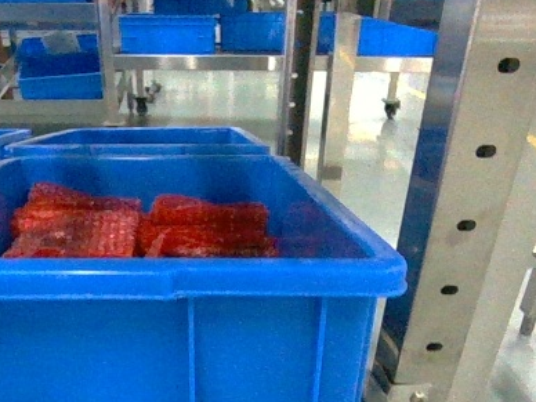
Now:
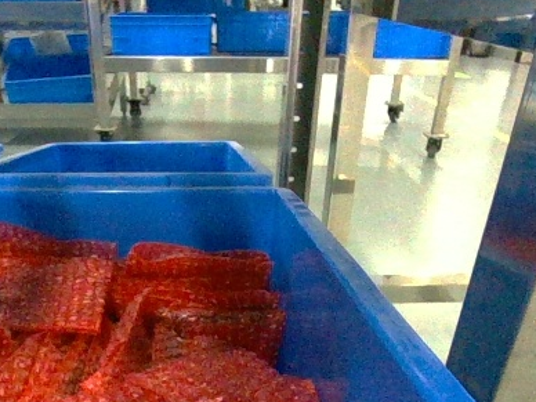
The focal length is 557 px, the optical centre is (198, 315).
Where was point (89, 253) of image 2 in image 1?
[118, 206]
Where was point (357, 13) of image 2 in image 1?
[343, 11]
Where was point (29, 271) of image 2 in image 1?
[71, 219]
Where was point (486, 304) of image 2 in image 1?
[414, 217]
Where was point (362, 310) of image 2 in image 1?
[327, 212]
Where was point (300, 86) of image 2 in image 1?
[294, 75]
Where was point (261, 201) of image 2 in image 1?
[260, 165]
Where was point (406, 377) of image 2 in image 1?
[349, 237]
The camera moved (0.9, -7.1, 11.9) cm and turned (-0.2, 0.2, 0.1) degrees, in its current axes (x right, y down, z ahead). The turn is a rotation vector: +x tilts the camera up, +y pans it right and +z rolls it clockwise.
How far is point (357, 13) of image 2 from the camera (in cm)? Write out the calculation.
Match in image 1: (343, 11)
Lens distortion: small
With the camera's turn undone = (343, 11) rotated by (0.2, -0.2, -0.1) degrees = (341, 8)
Parallax in x = 341 - 357 = -16 px
Pixels from centre = 341 - 198 = 143 px
Depth = (focal length · move right - pixels from centre · move ahead) / parallax = (557 · 0.9 - 143 · 11.9) / (-16) = (501.3 - 1701.7) / (-16) = -1200.4 / (-16) = 75.0 cm
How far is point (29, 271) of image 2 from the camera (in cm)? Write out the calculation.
Match in image 1: (71, 219)
Lens distortion: small
With the camera's turn undone = (71, 219) rotated by (0.2, -0.2, -0.1) degrees = (69, 217)
Parallax in y = 217 - 271 = -54 px
Pixels from centre = 217 - 315 = -98 px
Depth = (focal length · move down - pixels from centre · move ahead) / parallax = (557 · (-7.1) - (-98) · 11.9) / (-54) = (-3954.7 - (-1166.2)) / (-54) = -2788.5 / (-54) = 51.6 cm
